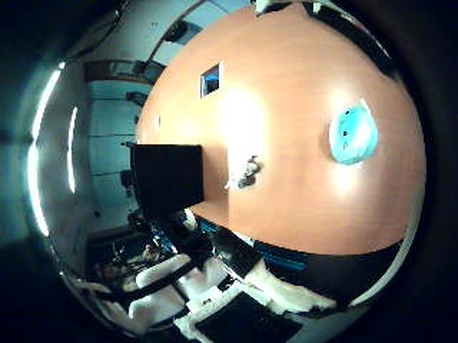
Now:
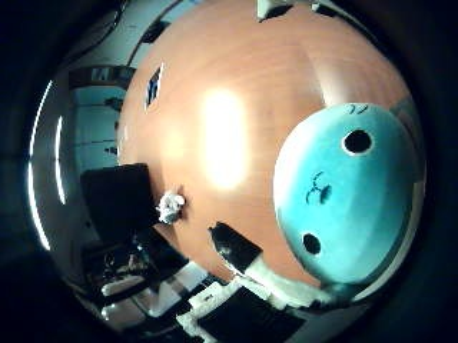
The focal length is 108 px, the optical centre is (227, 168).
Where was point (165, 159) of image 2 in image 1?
[233, 137]
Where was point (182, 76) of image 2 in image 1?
[252, 77]
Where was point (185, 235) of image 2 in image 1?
[242, 203]
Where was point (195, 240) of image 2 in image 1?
[254, 205]
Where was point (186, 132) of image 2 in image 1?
[263, 116]
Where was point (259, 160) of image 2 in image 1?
[317, 134]
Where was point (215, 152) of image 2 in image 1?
[289, 129]
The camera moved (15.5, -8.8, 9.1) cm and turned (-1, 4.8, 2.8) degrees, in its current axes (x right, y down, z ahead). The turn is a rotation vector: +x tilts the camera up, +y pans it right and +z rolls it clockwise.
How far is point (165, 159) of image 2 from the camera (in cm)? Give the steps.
Same point in image 1: (233, 137)
Lens distortion: too large to triangulate
Estimated depth ~ 27.3 cm
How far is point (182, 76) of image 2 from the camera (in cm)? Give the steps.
Same point in image 1: (252, 77)
Lens distortion: too large to triangulate
Estimated depth ~ 20.0 cm
